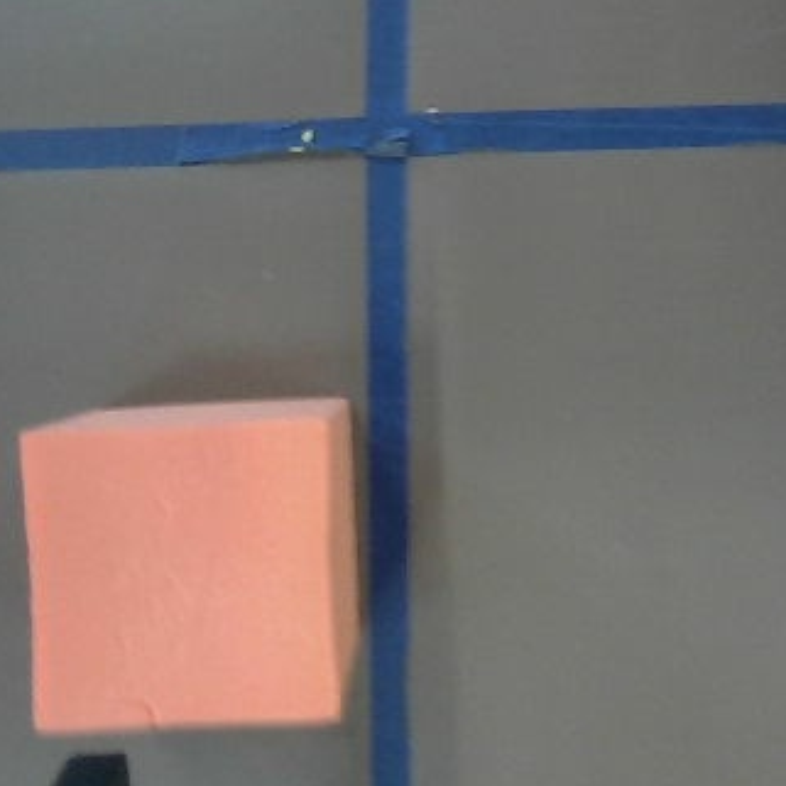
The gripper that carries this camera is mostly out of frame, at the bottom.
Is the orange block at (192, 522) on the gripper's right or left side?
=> From what I can see, left.
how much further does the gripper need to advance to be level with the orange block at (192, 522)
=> It's 0.061 m.
